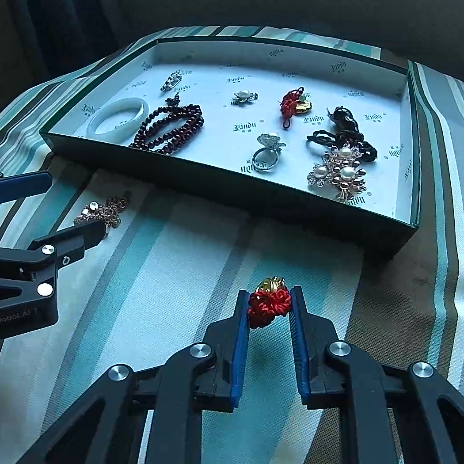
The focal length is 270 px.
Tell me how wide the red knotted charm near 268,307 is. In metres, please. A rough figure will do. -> roughly 0.02 metres
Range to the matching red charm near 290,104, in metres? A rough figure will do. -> The matching red charm near 290,104 sits about 0.22 metres away.
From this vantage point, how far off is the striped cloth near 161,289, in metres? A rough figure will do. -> 0.15 metres.
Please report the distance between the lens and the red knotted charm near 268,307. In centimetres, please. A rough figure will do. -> Approximately 11 centimetres.
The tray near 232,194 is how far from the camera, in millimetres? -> It's 159 millimetres away.
